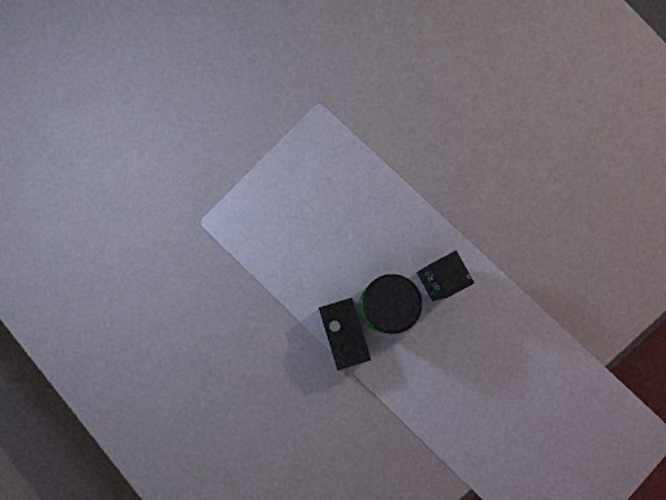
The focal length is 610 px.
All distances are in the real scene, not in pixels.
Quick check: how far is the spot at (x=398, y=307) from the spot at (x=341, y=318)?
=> about 9 centimetres
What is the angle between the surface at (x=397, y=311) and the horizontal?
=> about 0 deg
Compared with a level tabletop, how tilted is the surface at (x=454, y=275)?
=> about 0 deg
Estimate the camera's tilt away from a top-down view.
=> about 7 deg
